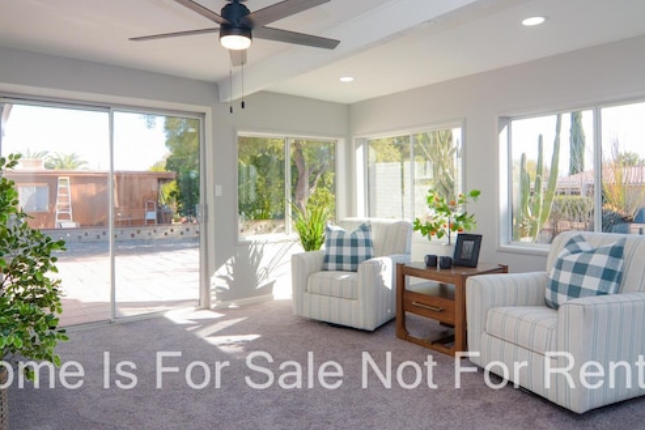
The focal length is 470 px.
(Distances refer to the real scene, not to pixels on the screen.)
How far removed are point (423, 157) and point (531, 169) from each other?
123 cm

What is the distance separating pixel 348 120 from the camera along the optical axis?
19.7ft

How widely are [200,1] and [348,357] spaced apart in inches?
101

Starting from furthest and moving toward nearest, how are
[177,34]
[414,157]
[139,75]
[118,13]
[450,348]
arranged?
[414,157] → [139,75] → [450,348] → [118,13] → [177,34]

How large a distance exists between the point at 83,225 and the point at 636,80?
4.66 metres

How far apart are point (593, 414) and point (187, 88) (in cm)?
412

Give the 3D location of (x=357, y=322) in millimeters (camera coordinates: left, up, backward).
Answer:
(-282, -871, -3891)

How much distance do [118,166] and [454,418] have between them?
3.47 m

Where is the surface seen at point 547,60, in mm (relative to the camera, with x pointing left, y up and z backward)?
(-1925, 1329, -4053)

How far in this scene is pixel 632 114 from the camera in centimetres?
374

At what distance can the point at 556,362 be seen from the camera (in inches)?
102

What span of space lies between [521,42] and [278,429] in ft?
10.6

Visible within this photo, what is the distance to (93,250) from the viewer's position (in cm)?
417

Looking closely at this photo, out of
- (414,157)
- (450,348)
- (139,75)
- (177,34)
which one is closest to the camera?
(177,34)

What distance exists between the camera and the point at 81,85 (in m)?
3.89

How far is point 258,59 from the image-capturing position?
13.3 ft

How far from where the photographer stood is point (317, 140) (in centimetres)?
584

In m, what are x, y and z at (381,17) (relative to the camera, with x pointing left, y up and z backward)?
(-0.38, 1.28, -2.98)

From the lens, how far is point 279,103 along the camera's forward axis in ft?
17.4

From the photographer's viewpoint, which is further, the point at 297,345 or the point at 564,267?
the point at 297,345

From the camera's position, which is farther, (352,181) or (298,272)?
(352,181)

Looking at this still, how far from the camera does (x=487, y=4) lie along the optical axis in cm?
252
